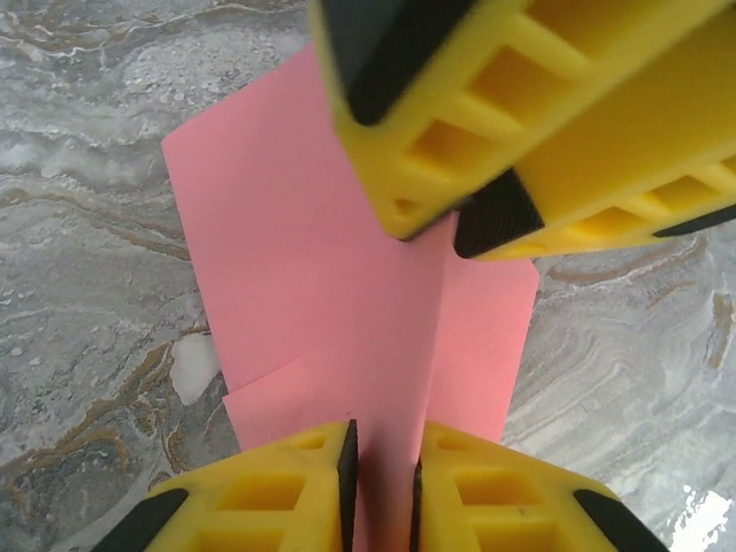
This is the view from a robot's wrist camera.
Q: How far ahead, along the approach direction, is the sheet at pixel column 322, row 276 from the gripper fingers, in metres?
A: 0.045 metres.
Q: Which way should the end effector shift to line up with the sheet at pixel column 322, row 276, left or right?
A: Left.
